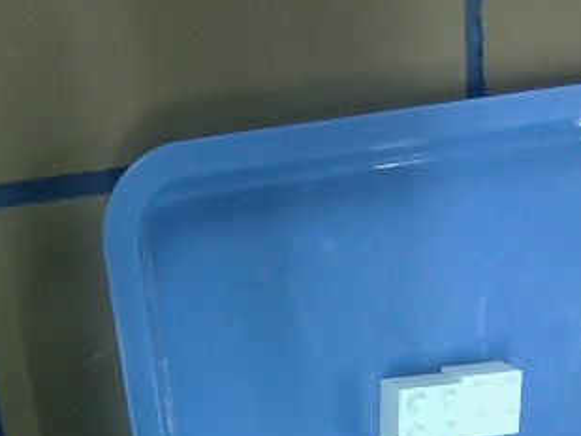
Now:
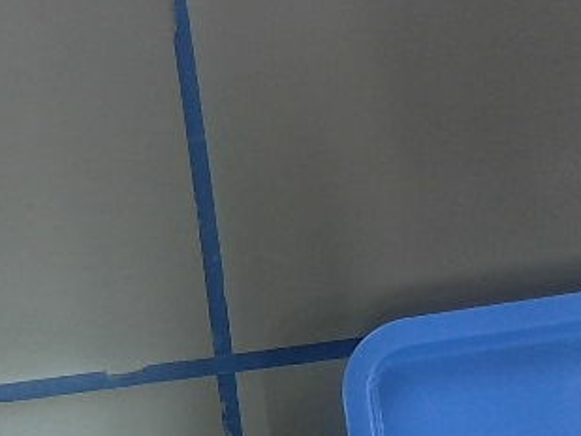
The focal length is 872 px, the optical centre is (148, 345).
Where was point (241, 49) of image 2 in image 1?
out of view
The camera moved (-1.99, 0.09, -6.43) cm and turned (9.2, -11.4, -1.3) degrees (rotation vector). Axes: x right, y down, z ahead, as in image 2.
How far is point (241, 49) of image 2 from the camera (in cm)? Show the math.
Match in image 1: out of view, so can't triangulate
Depth ≈ 46.3 cm
